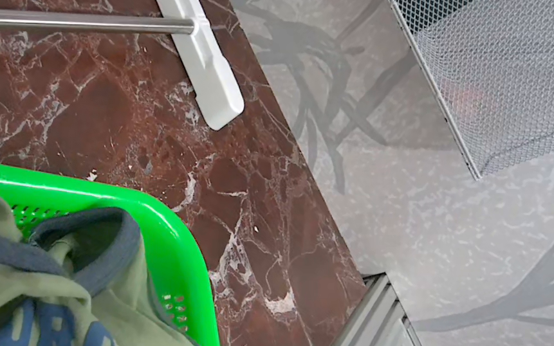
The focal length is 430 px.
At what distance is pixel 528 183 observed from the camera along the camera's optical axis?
70.5 cm

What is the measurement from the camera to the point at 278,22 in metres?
0.79

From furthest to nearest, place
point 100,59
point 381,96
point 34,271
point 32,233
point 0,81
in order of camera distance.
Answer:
point 381,96, point 100,59, point 0,81, point 32,233, point 34,271

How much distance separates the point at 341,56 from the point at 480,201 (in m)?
0.28

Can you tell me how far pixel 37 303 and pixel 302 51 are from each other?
0.68 meters

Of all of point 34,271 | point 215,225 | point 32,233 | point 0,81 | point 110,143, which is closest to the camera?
point 34,271

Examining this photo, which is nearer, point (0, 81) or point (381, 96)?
point (0, 81)

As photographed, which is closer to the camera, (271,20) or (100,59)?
(100,59)

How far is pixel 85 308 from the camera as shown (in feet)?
0.55

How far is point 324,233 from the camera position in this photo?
2.313 ft

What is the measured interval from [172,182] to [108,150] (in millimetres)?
85

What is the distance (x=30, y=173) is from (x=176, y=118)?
0.30 meters

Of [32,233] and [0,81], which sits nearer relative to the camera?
[32,233]

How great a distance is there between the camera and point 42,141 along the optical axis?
35.5cm

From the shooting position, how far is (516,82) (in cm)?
62.3

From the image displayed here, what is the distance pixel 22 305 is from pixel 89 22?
322 mm

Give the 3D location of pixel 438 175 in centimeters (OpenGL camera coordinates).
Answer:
(22.2, -1.0, -74.6)

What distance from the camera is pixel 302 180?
0.71 meters

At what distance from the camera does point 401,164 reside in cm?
76.4

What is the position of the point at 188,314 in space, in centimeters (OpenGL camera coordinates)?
(-6.5, -9.9, -31.2)

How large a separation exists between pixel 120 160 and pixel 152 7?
229 millimetres

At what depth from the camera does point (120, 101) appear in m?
0.45

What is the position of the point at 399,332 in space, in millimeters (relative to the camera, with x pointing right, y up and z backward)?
(188, -247, -774)
